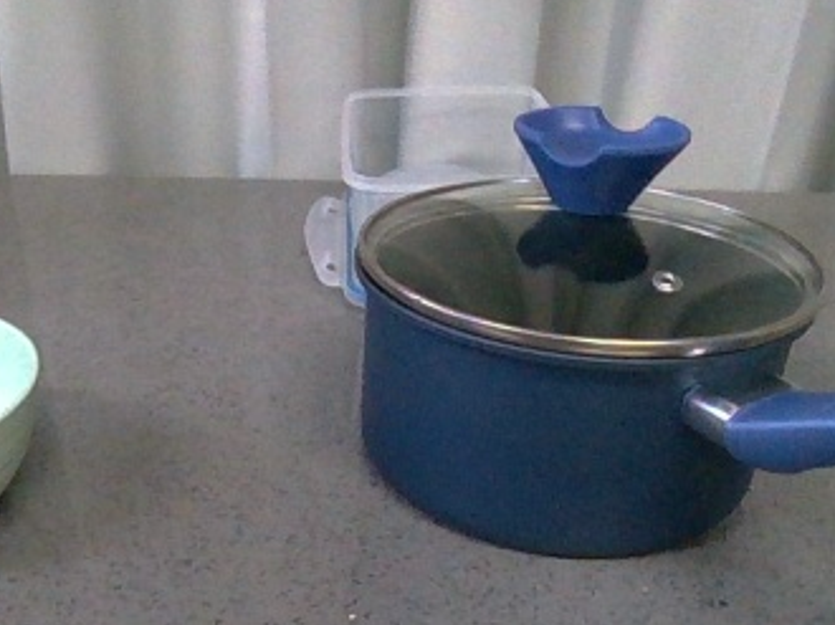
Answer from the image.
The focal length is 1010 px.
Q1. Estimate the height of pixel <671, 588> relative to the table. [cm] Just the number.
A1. 0.0

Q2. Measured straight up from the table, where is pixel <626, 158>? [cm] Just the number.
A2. 13.4

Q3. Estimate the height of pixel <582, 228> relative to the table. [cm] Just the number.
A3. 10.4

